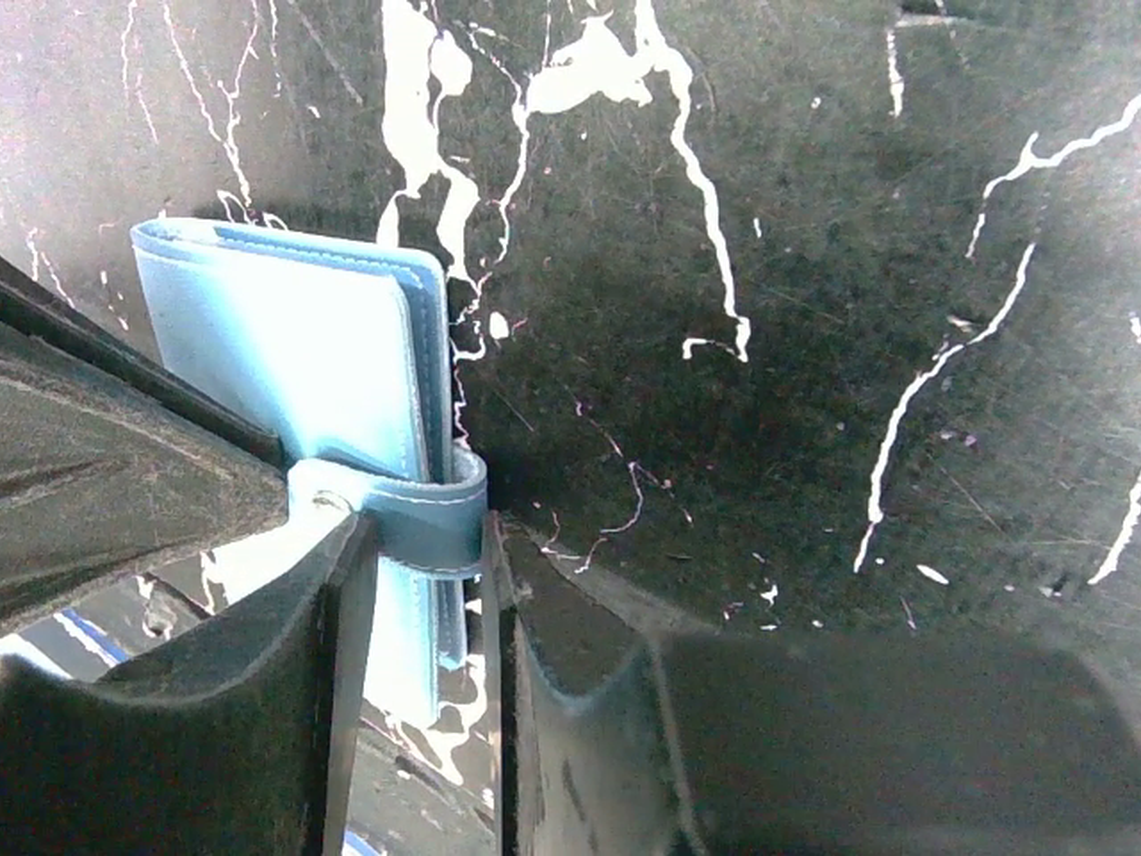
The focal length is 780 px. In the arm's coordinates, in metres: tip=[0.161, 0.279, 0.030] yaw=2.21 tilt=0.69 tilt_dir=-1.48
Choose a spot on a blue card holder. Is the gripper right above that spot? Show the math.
Blue card holder: at (298, 316)
Going straight down, the gripper lands at: (424, 527)
Error right in the picture: about -0.026 m
Error up in the picture: about 0.038 m
Picture right, in the arm's axes = (cos(yaw), sin(yaw)) = (cos(2.21), sin(2.21)) = (-0.597, 0.803)
Picture up, in the arm's axes = (-sin(yaw), cos(yaw)) = (-0.803, -0.597)
Move = error right * picture right + error up * picture up = -0.026 * (-0.597, 0.803) + 0.038 * (-0.803, -0.597) = (-0.015, -0.044) m
Target = tip + move = (0.161, 0.279) + (-0.015, -0.044) = (0.146, 0.235) m
Distance to move = sqrt((-0.015)^2 + (-0.044)^2) = 0.046 m
Lined up (within 0.02 m)? 0.046 >= 0.02, so no
